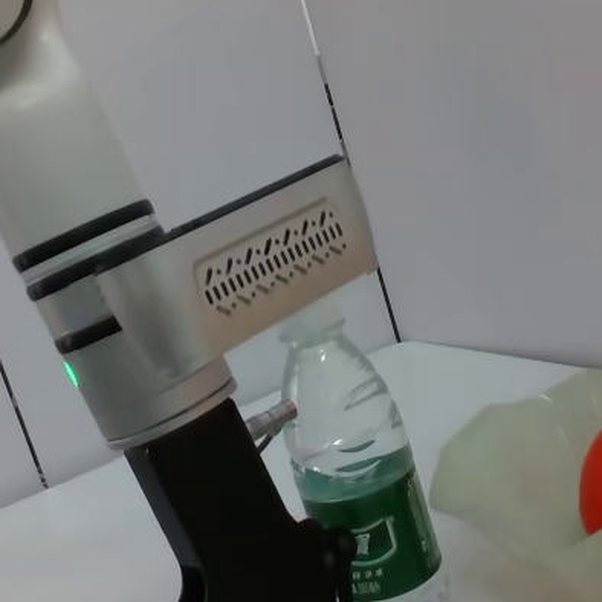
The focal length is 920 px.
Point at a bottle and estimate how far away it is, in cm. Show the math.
Location: (349, 446)
Edges: (300, 491), (412, 459)
Apparent size = sqrt((412 - 300)^2 + (491 - 459)^2) = 116 px
True size: about 5.6 cm
Depth = focal length * true size / apparent size = 920 * 5.6 / 116 = 44.4 cm
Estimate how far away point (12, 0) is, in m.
0.328
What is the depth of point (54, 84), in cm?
33.5
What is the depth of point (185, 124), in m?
0.908
